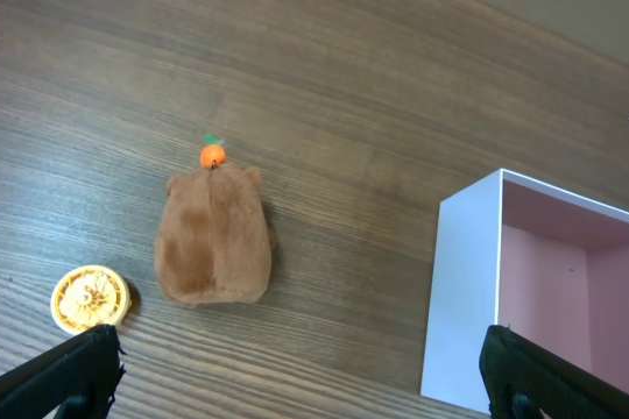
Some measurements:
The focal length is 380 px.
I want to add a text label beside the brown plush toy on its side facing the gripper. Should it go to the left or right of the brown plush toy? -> Right.
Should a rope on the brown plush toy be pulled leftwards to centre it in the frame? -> No.
